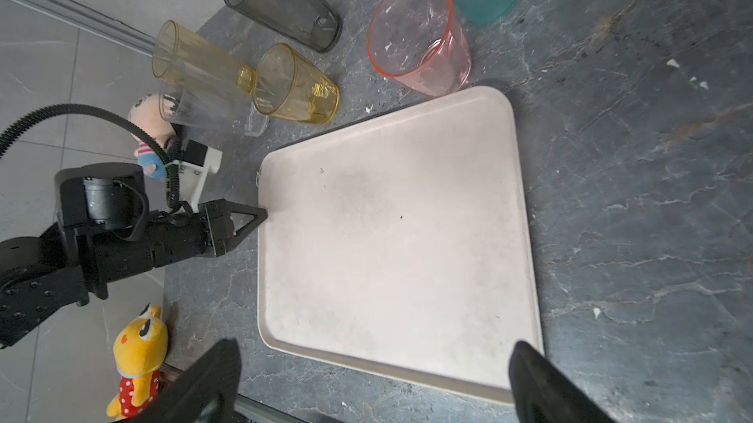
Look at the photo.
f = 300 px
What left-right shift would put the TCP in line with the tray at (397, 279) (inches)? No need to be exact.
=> right by 1 inch
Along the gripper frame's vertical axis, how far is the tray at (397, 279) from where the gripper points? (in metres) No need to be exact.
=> down by 0.15 metres
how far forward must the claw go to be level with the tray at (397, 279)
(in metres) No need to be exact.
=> 0.19 metres
